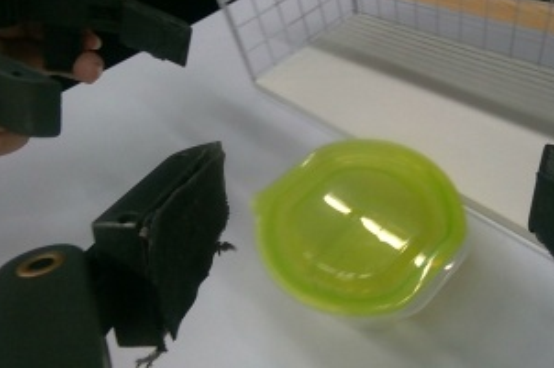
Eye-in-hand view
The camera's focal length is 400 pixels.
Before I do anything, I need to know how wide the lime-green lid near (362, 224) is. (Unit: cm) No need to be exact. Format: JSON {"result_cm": 10}
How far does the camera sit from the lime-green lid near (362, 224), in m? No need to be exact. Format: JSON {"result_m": 0.21}
